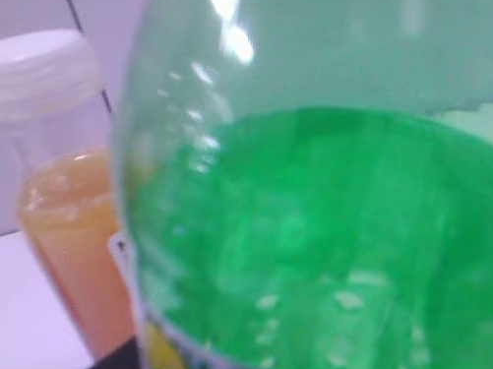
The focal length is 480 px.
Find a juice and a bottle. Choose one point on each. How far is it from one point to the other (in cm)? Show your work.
Juice: at (66, 215), depth ≈ 16.7 cm
Bottle: at (53, 117), depth ≈ 15.7 cm
Difference in the image plane ≈ 3.3 cm
Depth difference = 16.7 - 15.7 = 1.0 cm
Distance = √(difference in the image plane² + depth difference²) = √(3.3² + 1.0²) = 3.4 cm
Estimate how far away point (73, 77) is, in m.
0.156
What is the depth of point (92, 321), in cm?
18.9
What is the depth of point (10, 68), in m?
0.144
